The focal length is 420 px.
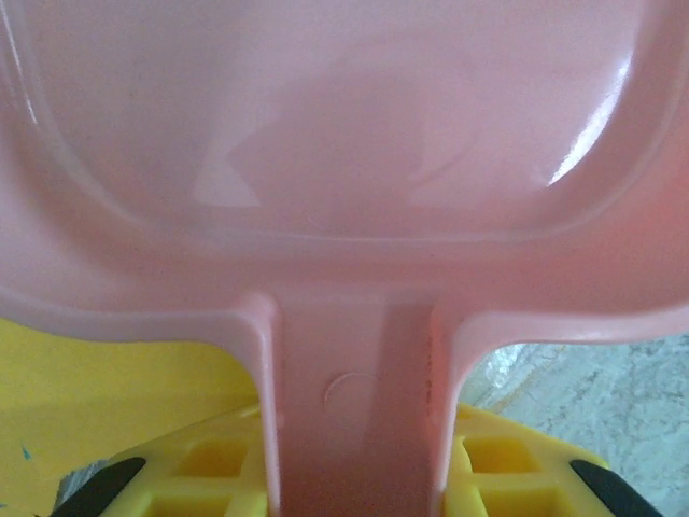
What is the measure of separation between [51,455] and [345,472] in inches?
3.17

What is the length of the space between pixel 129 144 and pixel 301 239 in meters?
0.037

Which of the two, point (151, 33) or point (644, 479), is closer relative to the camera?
point (151, 33)

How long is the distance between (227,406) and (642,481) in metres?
0.100

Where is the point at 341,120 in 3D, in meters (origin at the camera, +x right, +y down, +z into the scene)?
(-0.001, -0.026, 0.079)

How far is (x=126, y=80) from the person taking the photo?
0.077m

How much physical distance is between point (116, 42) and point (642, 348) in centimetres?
12.2

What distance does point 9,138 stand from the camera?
7.2 centimetres

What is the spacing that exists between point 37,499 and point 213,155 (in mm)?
95

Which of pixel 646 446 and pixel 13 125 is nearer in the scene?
pixel 13 125

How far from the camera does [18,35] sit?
0.244ft

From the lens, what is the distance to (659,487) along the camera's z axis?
0.100 meters

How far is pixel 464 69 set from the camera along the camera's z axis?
0.254 feet

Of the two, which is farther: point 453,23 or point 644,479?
point 644,479

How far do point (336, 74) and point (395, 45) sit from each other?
12 millimetres

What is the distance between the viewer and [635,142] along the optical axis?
8.0 cm

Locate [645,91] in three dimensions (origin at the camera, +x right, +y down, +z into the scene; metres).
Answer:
(0.056, -0.032, 0.079)

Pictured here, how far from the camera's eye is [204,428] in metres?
0.071

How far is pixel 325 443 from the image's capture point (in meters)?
0.061

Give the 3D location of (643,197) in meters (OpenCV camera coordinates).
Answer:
(0.054, -0.011, 0.077)

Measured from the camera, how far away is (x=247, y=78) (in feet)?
0.253
